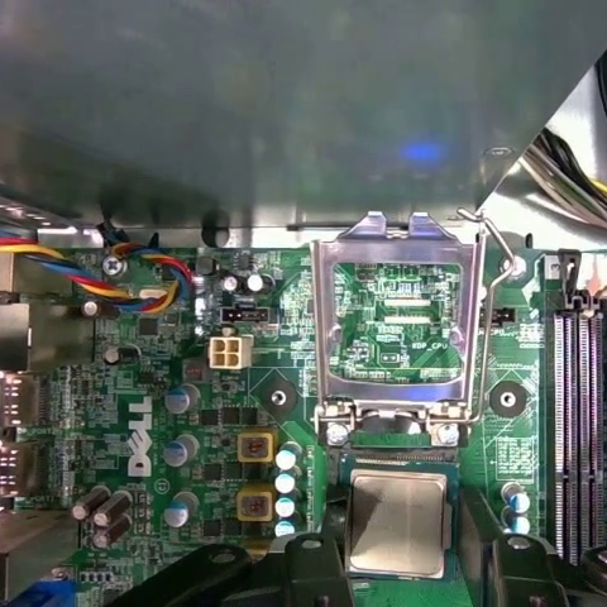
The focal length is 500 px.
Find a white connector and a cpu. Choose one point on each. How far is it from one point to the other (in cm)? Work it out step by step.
White connector: at (228, 350), depth: about 15.4 cm
Cpu: at (397, 520), depth: about 15.5 cm
Difference in the image plane: about 7.4 cm
Depth difference = 15.5 - 15.4 = 0.1 cm
Straight-line distance = sqrt(difference in the image plane^2 + depth difference^2) = sqrt(7.4^2 + 0.1^2) = 7.4 cm
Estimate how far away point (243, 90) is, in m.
0.073
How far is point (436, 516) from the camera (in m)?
0.155
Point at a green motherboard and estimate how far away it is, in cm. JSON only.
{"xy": [148, 380], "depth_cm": 16.5}
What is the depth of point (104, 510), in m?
0.154
